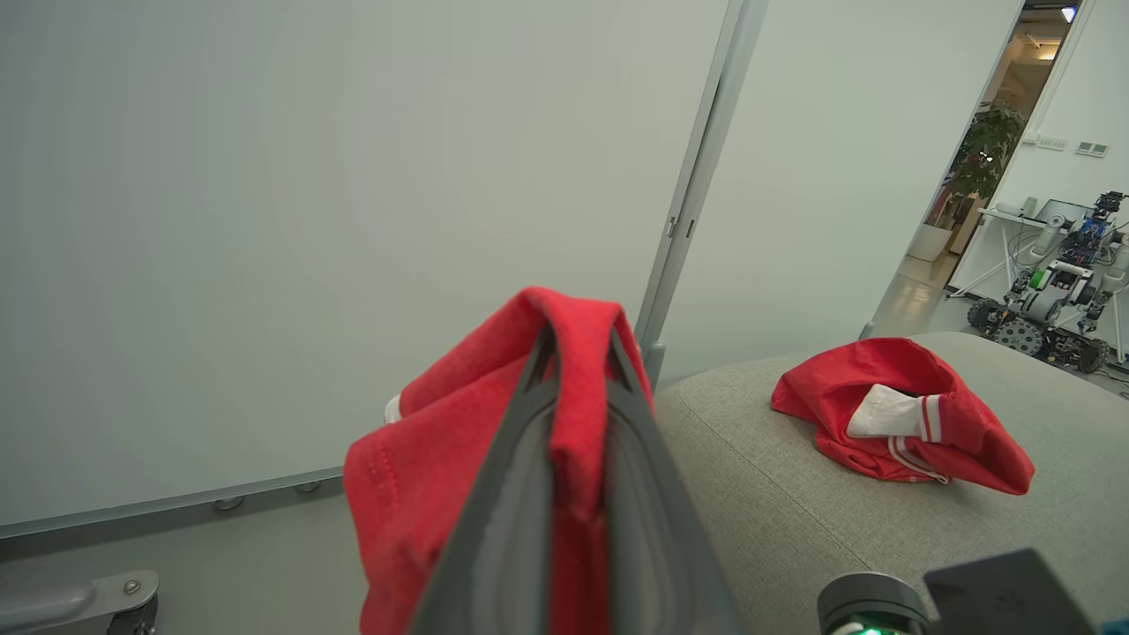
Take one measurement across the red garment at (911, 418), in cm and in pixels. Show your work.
True span ≈ 12.7 cm
Edge pixels: (882, 478), (941, 359)
Span in the image = √((941 - 882)² + (478 - 359)²) = 133 px
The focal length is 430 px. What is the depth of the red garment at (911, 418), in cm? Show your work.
Distance = focal length · true span / span in the image = 430 · 12.7 / 133 = 41.1 cm
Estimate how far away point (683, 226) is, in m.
0.784
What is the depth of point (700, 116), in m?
0.697
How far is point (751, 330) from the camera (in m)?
1.039
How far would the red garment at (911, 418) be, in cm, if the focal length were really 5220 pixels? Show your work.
Distance = focal length · true span / span in the image = 5220 · 12.7 / 133 = 498.5 cm
